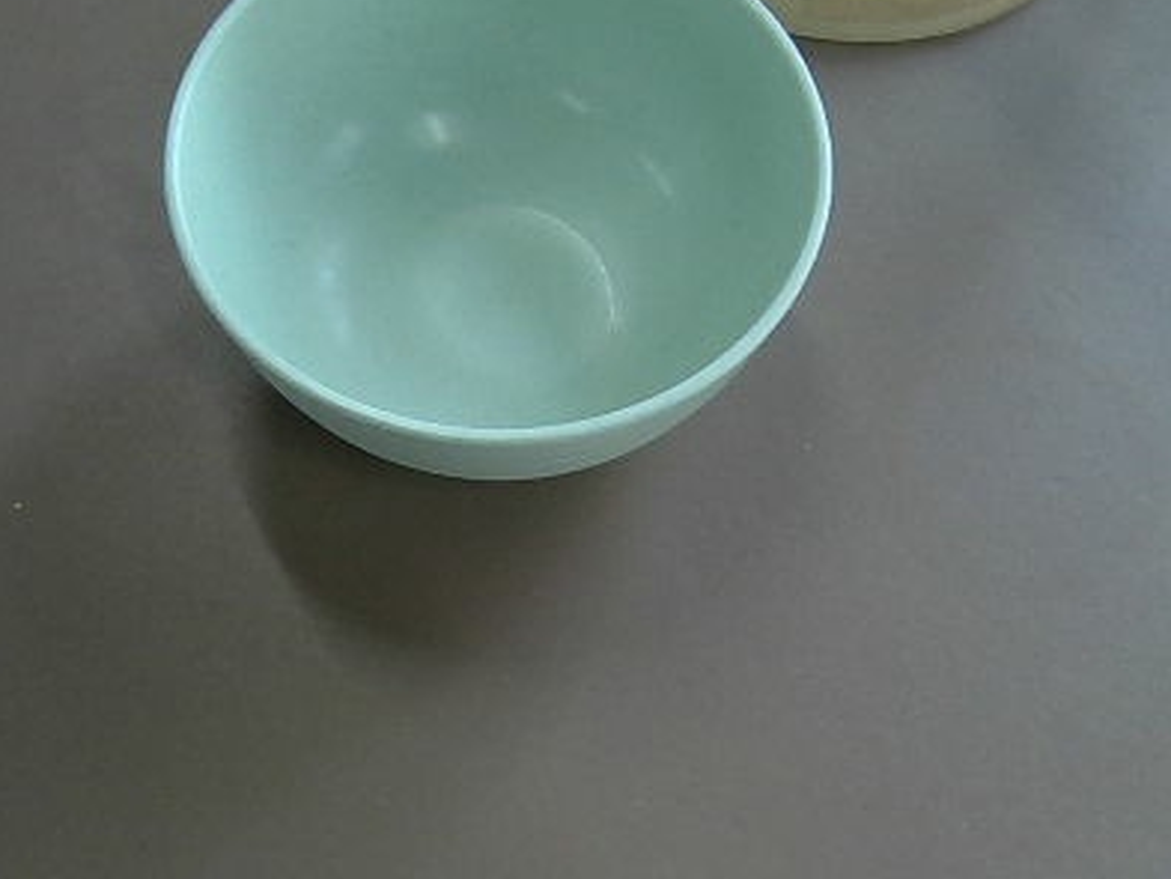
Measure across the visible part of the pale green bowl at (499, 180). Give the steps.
Physical size ≈ 13.0 cm
Edge pixels: (168, 204), (826, 204)
Size in pixels = 826 - 168 = 658 px
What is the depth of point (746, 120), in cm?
29.6
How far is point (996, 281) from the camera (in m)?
0.336
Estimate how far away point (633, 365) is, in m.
0.311
